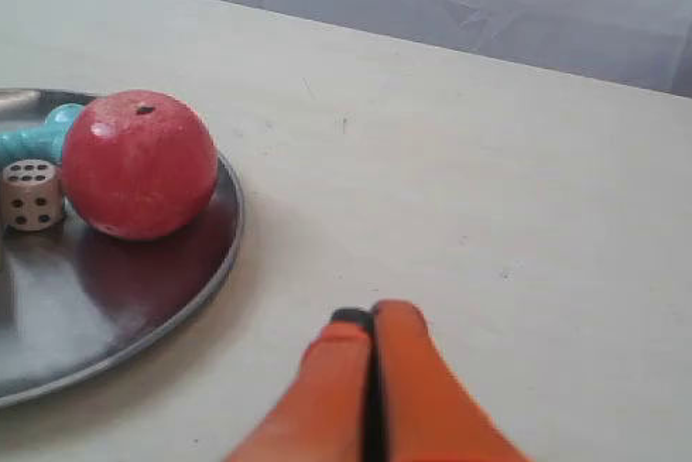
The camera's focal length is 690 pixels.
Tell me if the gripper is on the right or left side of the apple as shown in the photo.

right

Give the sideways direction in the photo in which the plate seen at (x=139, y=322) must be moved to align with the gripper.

right

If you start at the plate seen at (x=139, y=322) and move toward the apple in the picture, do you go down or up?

up

